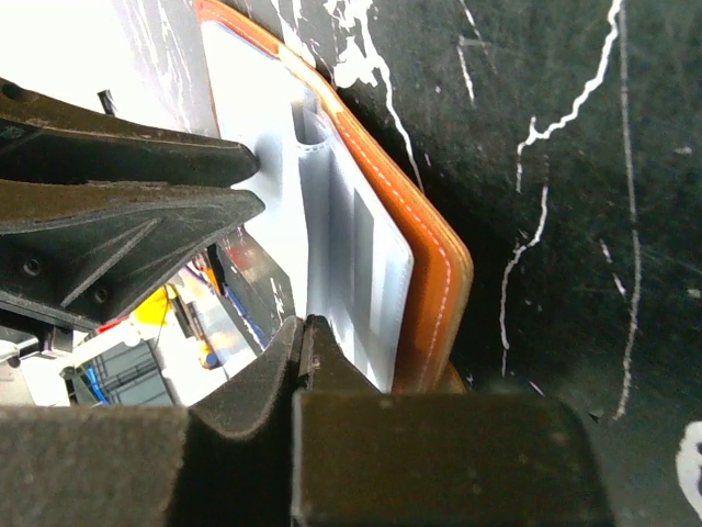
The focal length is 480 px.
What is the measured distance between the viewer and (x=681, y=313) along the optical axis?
0.245 feet

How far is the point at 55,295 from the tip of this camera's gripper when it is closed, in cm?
8.9

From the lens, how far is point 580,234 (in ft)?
0.277

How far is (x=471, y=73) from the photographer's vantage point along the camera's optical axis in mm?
90

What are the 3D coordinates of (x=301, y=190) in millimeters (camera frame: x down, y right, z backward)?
(-20, -14, -130)

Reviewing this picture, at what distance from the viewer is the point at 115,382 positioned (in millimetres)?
2820

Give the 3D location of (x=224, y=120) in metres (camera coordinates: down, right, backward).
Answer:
(-0.064, -0.057, -0.212)

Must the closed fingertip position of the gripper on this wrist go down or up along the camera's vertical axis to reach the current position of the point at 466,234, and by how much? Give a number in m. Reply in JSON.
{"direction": "up", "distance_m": 0.026}

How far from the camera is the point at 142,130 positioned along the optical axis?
16.8 cm

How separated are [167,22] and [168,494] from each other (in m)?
0.269

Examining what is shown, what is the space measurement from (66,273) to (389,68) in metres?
0.131

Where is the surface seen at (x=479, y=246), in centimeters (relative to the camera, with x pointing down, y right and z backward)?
(-0.4, 2.9, -10.9)

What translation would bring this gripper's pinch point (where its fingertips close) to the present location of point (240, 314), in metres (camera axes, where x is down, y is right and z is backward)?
(0.027, -0.085, -0.278)

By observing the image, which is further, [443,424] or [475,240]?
[475,240]

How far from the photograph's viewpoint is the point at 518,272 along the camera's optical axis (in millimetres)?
101

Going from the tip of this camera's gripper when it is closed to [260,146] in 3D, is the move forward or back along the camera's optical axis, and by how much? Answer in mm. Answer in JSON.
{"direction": "forward", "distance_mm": 37}

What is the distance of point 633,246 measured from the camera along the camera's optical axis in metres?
0.077

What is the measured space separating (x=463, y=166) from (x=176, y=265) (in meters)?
0.119

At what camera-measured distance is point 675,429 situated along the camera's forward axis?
8.4cm

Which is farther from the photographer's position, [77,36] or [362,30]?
[77,36]

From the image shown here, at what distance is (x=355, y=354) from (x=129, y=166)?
0.353ft

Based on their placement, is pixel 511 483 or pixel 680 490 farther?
pixel 680 490

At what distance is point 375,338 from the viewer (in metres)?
0.127

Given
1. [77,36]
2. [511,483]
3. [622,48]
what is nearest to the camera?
[511,483]

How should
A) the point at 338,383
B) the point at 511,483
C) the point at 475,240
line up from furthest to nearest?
the point at 475,240
the point at 338,383
the point at 511,483

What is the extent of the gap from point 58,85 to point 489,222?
28.62 inches

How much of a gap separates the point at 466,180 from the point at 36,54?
702mm
